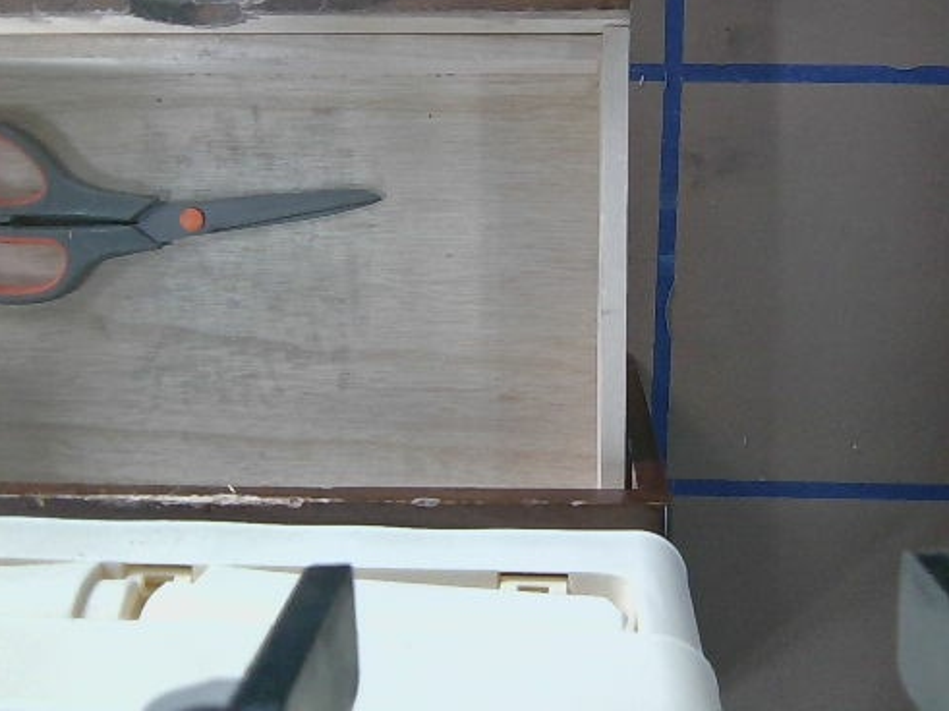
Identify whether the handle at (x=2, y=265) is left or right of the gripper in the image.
left
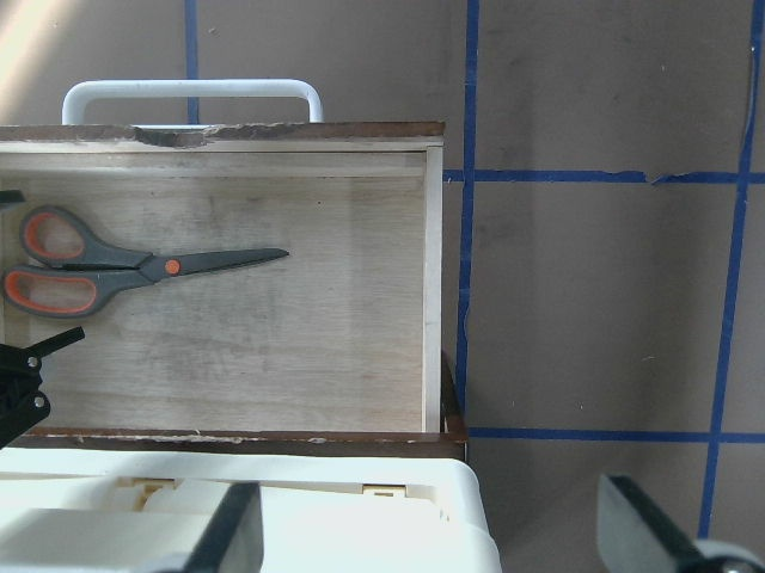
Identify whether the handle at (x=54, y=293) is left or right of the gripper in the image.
left
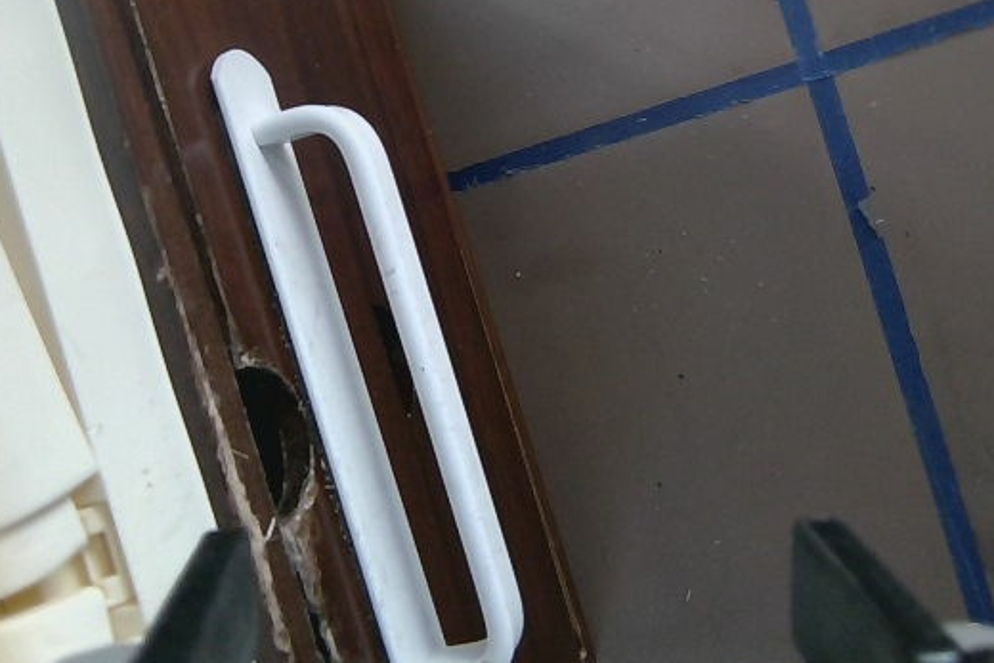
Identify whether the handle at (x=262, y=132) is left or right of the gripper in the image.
left
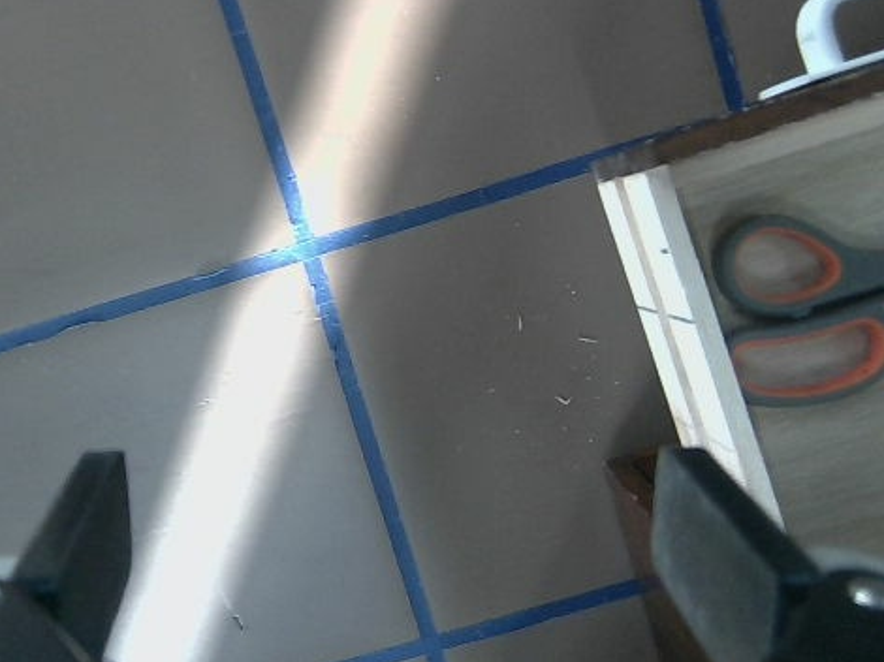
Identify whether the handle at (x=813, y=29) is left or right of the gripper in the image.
right
